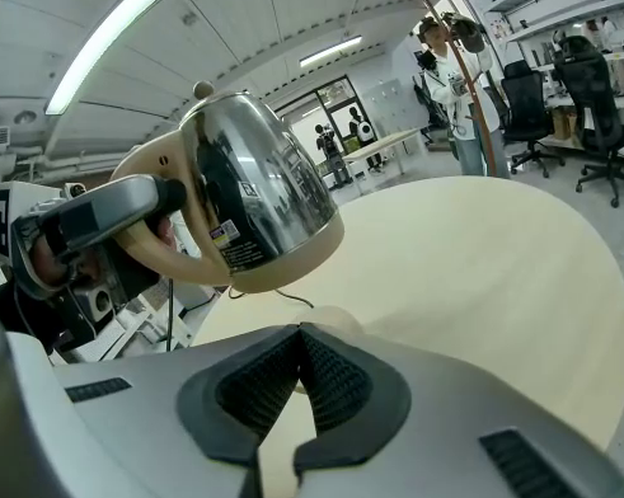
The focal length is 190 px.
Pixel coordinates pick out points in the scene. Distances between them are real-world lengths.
Tell me how far it is between the spot at pixel x=257, y=304 and the spot at pixel x=454, y=203. Answer in a sentence. Answer: From the spot at pixel x=257, y=304 to the spot at pixel x=454, y=203 it is 61.7 centimeters.
For this image, determine the depth of the spot at pixel x=214, y=268. Answer in a sentence. Answer: The photo places the spot at pixel x=214, y=268 at a depth of 15.4 centimeters.
If you stretched a string from the spot at pixel x=441, y=250 straight to the spot at pixel x=223, y=314, how long would it be? Answer in a sentence. Answer: Between the spot at pixel x=441, y=250 and the spot at pixel x=223, y=314, the distance is 61.2 centimeters.
Depth estimate for the spot at pixel x=257, y=304, please. Answer in a sentence. Answer: The camera is separated from the spot at pixel x=257, y=304 by 52.7 centimeters.
please estimate depth for the spot at pixel x=174, y=90
Answer in a sentence. Answer: In camera coordinates, the spot at pixel x=174, y=90 has a depth of 186.9 centimeters.
From the camera, how far is the spot at pixel x=441, y=250? Answer in a sentence. Answer: The estimated depth of the spot at pixel x=441, y=250 from the camera is 35.6 centimeters.
How far away does the spot at pixel x=454, y=203 sit from the point where this was shot? Answer in a sentence. Answer: The camera sees the spot at pixel x=454, y=203 at a depth of 45.9 centimeters.
